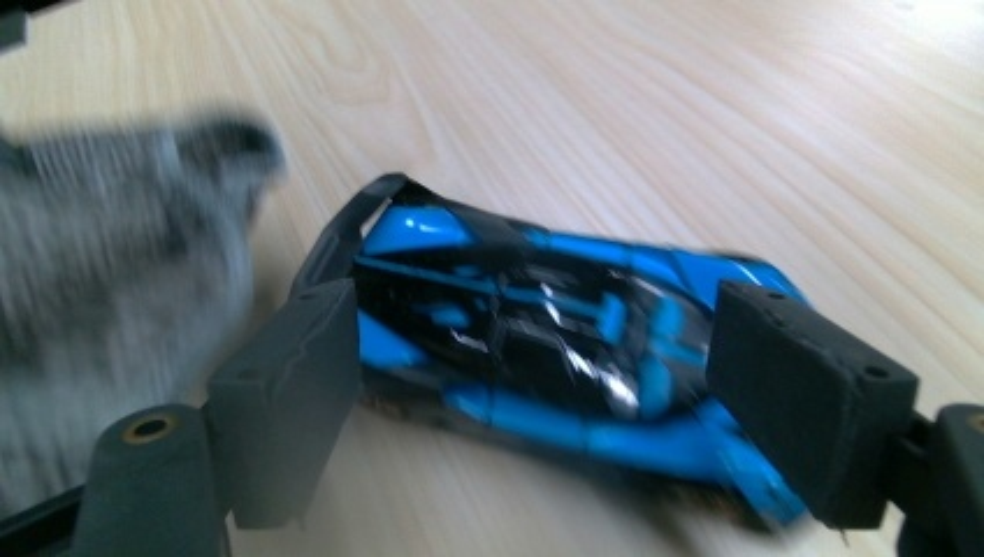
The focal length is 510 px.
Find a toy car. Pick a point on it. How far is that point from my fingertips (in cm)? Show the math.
Where the fingertips would meet: at (530, 316), depth ≈ 11.2 cm
Toy car: at (534, 328), depth ≈ 12.6 cm
Ahead = object depth - fingertip depth = 12.6 - 11.2 = 1.4 cm
Right of the fingertips ≈ 0.2 cm
Down from the fingertips ≈ 0.4 cm
Straight-line distance = sqrt(ahead^2 + right^2 + down^2) = sqrt(1.4^2 + 0.2^2 + 0.4^2) = 1.5 cm
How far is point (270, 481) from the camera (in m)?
0.061
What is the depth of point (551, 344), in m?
0.125
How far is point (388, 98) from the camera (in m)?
0.228
